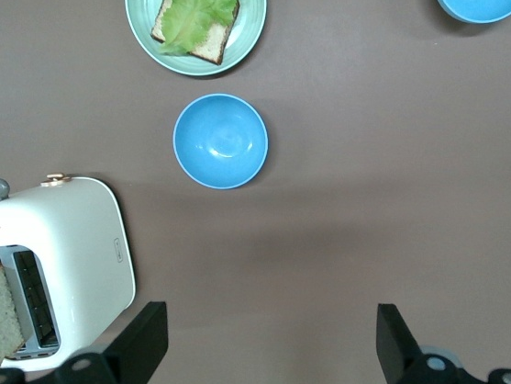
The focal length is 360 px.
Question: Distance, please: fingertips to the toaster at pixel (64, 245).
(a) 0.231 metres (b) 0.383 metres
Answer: b

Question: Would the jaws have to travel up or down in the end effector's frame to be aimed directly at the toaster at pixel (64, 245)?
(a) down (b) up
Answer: a

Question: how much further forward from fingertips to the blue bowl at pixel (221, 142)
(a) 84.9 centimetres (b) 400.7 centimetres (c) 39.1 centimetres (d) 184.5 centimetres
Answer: c

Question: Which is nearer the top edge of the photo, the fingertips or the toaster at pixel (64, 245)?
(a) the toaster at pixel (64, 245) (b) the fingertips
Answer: a

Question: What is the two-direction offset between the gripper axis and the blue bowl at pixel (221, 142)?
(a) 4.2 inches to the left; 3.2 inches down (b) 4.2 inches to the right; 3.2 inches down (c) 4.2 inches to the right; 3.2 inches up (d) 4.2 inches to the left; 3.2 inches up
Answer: d

